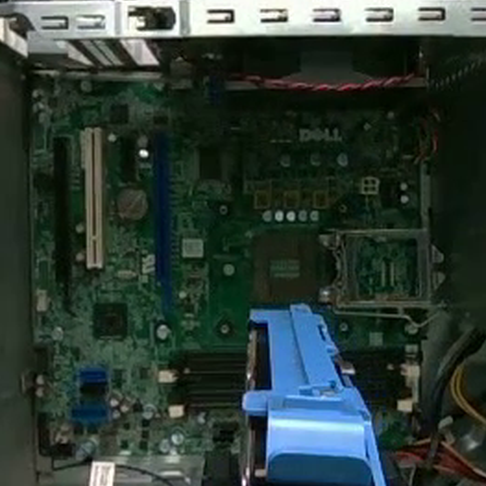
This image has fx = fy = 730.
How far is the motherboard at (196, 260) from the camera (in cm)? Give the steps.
Actual size: about 24.9 cm
Opposite edges: (33, 265), (436, 255)
Size in pixels = sqrt((436 - 33)^2 + (265 - 255)^2) = 403 px
Distance from the camera = focal length * actual size / size in pixels = 730 * 24.9 / 403 = 45.1 cm
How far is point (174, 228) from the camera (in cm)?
46.0
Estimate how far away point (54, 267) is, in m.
0.457
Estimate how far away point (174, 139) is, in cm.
45.9
